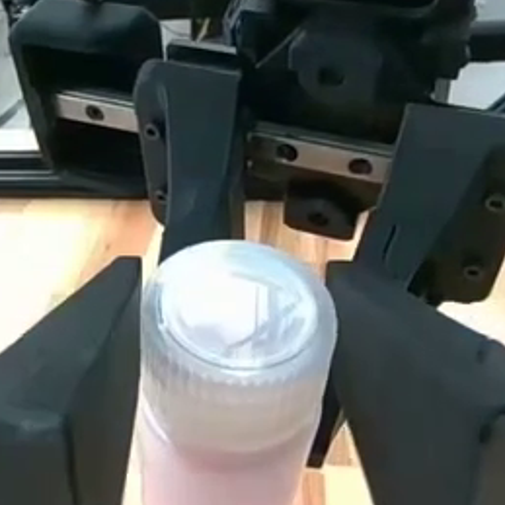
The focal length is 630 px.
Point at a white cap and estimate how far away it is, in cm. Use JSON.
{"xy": [240, 322], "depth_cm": 9.8}
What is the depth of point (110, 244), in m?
0.511
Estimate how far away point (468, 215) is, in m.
0.143
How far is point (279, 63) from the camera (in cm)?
17.1
